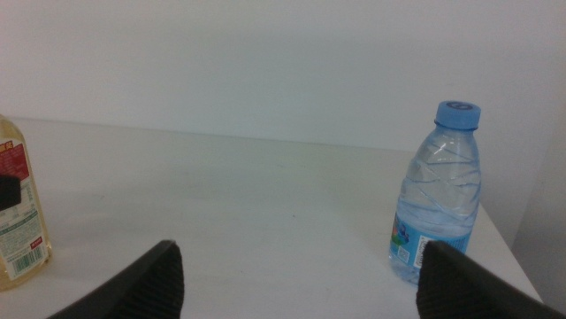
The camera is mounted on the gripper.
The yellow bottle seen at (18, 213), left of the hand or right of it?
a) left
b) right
a
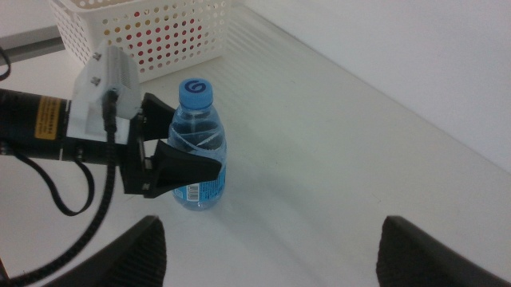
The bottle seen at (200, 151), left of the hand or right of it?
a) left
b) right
a
